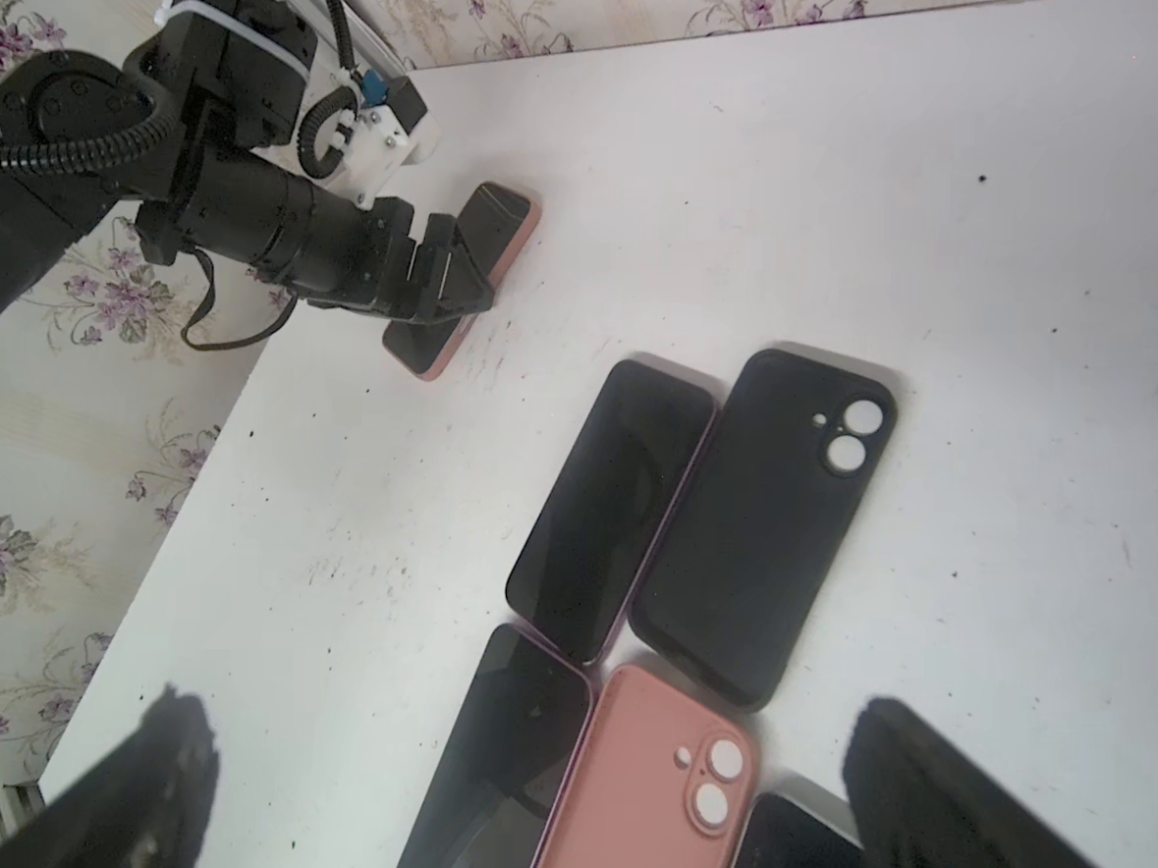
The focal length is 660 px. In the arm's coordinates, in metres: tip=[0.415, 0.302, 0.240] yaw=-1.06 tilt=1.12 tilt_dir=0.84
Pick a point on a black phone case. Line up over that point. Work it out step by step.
Black phone case: pixel (759, 523)
Going straight down, the gripper lands at: (846, 761)
Gap right in the image ≈ -0.015 m
Gap up in the image ≈ 0.091 m
Image right, in the arm's axes = (cos(yaw), sin(yaw)) = (cos(-1.06), sin(-1.06)) = (0.489, -0.872)
Image up, in the arm's axes = (-sin(yaw), cos(yaw)) = (0.872, 0.489)
Move = gap right × image right + gap up × image up = -0.015 × (0.489, -0.872) + 0.091 × (0.872, 0.489) = (0.072, 0.058) m
Goal = tip + move = (0.415, 0.302) + (0.072, 0.058) = (0.487, 0.360) m
Distance to move = √(0.072² + 0.058²) = 0.092 m
Already lined up (within 0.02 m)? 0.092 ≥ 0.02, so no
